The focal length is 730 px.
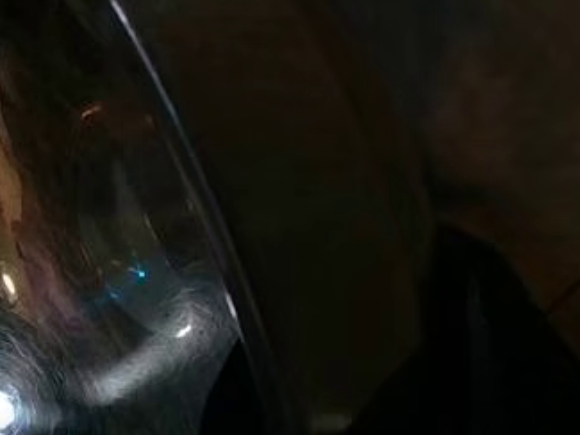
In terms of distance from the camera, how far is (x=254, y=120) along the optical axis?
64 mm

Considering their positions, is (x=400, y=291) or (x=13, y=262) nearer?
(x=400, y=291)

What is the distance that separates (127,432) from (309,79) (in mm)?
119

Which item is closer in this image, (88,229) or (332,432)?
(332,432)

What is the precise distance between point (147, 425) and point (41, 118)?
0.069m

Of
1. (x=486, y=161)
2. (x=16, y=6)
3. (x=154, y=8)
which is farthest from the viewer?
(x=486, y=161)

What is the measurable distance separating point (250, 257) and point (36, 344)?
0.126m

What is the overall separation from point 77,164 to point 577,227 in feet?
0.609

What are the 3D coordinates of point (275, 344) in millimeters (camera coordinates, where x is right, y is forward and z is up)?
(-1, 65, -11)

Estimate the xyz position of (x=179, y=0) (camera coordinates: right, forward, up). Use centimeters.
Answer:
(-1.0, 6.2, 1.9)

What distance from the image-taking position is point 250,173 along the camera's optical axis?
63mm

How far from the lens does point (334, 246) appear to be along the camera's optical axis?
0.070 meters

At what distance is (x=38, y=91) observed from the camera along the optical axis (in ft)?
0.465

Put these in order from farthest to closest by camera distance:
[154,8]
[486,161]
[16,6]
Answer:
1. [486,161]
2. [16,6]
3. [154,8]

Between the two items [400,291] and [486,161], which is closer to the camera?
[400,291]

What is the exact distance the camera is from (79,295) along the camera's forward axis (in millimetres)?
161

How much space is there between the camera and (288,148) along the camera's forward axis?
0.066 m

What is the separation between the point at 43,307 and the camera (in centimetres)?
16.8

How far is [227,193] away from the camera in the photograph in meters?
0.061

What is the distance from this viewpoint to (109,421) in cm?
16.8

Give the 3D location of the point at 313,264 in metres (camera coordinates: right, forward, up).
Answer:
(0.002, 0.068, -0.004)
